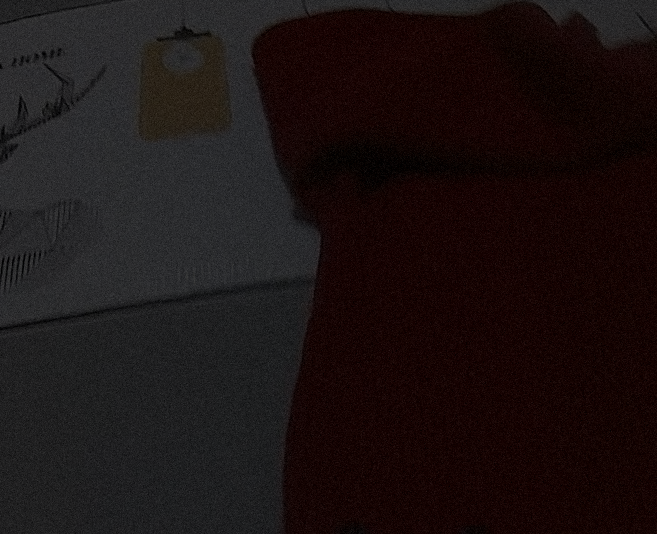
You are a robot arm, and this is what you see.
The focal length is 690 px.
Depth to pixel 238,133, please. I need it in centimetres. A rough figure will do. 43 cm
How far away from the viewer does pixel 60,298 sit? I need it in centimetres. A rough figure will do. 35 cm
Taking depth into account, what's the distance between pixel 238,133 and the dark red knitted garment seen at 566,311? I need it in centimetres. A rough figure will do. 23 cm
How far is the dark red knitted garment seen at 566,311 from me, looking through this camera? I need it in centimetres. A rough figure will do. 32 cm
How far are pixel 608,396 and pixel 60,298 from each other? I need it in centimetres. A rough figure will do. 28 cm
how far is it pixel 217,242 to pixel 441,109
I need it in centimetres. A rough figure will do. 15 cm
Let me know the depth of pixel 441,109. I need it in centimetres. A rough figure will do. 39 cm
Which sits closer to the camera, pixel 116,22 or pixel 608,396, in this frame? Pixel 608,396
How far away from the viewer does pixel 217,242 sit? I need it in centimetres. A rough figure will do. 37 cm
